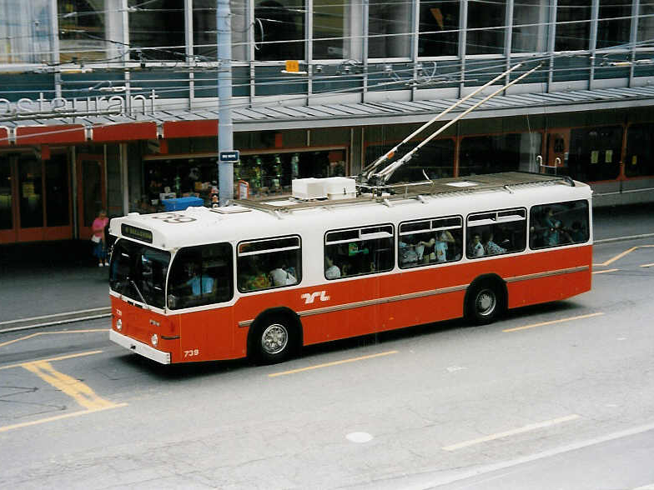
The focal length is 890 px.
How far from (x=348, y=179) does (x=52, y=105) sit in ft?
26.9

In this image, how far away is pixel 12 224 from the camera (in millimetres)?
24018

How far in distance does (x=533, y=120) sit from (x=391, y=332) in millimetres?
15725

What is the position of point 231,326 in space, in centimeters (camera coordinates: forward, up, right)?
(1391, -126, -148)

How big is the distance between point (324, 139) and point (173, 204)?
8107 mm

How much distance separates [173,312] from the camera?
43.5ft

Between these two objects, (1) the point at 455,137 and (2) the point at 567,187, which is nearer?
(2) the point at 567,187

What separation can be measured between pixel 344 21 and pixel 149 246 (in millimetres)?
13929

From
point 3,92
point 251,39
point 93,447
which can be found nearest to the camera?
point 93,447

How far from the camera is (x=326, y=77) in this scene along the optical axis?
82.7ft

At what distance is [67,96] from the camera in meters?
21.1

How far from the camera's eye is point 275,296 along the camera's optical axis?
14338 millimetres

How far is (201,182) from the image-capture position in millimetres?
24524

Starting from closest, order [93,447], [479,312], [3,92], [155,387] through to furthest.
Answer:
[93,447] < [155,387] < [479,312] < [3,92]

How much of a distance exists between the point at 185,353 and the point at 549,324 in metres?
7.51

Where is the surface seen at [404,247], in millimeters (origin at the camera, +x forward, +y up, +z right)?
(15736, -51, 1360)

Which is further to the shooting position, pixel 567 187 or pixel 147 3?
pixel 147 3

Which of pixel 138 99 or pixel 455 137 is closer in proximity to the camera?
pixel 138 99

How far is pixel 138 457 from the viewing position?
10627 mm

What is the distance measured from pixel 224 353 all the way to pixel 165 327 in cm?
112

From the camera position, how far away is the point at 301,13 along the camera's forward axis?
80.7ft

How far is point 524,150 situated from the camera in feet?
100.0

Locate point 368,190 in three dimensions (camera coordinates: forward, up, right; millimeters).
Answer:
(16602, 1015, 768)
